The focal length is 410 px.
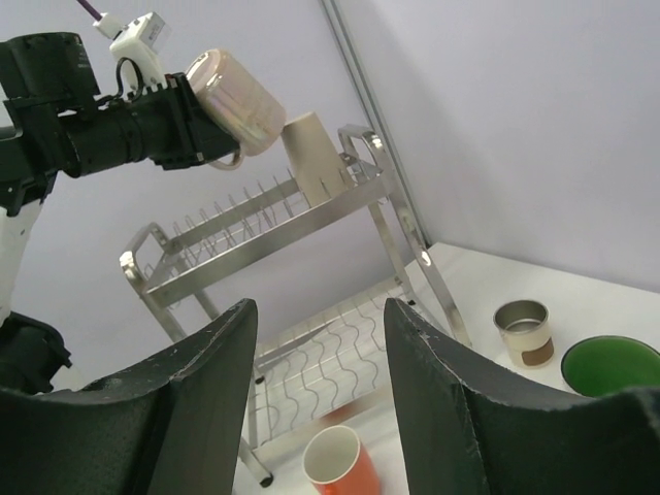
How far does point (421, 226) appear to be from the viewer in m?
1.084

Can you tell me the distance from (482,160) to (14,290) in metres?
0.910

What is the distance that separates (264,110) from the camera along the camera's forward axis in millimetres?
512

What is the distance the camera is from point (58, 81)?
347 mm

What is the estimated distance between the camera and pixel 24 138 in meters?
0.354

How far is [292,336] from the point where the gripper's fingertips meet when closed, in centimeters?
75.1

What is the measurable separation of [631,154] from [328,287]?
664 mm

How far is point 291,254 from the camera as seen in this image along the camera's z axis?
0.955 meters

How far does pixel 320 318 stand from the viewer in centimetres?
87.9

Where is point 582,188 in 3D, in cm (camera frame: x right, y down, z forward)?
(41.1, -10.2, 65.2)

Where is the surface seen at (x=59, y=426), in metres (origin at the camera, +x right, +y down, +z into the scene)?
(-0.030, 0.019, 0.044)

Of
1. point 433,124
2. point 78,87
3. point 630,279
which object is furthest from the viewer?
point 433,124

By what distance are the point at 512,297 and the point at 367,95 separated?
1.816ft

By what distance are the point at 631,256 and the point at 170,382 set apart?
0.773m

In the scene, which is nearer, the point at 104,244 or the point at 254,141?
the point at 254,141

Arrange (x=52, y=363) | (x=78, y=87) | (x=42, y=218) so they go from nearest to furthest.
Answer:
(x=78, y=87) < (x=52, y=363) < (x=42, y=218)

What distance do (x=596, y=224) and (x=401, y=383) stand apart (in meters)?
0.700

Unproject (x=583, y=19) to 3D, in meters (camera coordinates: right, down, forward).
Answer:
(0.329, -0.301, 0.518)

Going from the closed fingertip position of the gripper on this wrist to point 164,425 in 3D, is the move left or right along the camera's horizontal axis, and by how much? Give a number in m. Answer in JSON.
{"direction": "left", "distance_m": 0.022}

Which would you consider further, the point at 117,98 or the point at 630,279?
the point at 630,279

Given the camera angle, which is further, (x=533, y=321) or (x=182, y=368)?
(x=533, y=321)

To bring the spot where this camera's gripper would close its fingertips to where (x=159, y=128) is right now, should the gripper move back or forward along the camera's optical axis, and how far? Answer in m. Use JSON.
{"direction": "forward", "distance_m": 0.273}

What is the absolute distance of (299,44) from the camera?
0.872 metres

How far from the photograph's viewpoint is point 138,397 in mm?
61

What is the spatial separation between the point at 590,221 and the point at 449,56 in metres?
0.377

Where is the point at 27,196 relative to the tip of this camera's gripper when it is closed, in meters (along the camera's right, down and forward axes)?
(-0.287, -0.072, 0.234)

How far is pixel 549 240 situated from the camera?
76.8 centimetres
